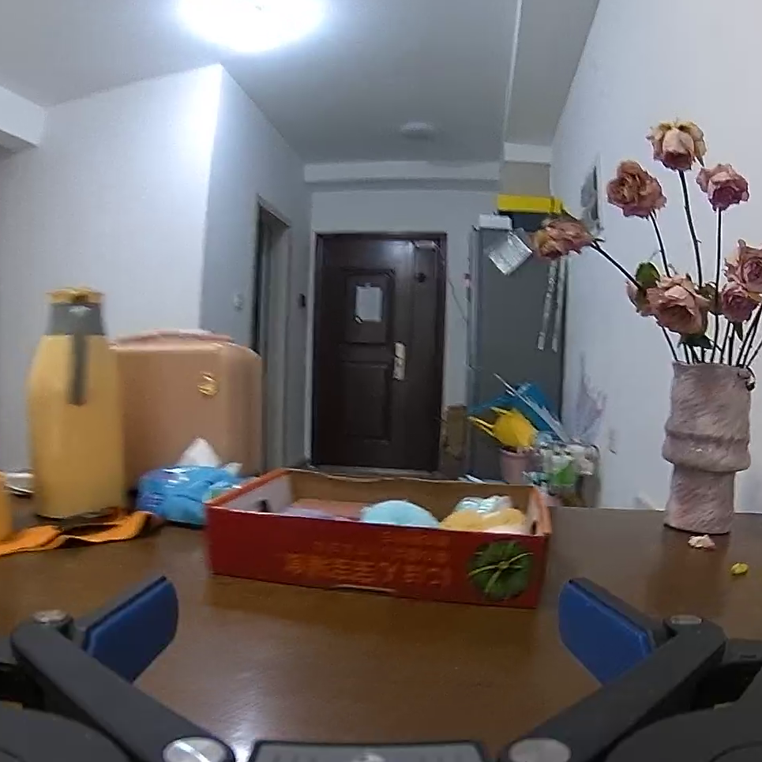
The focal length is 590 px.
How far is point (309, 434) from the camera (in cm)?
525.2
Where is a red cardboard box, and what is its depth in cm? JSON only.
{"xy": [369, 569], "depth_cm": 52.5}
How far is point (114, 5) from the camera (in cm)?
206.4
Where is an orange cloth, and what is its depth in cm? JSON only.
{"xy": [54, 542], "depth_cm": 60.4}
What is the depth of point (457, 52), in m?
2.686
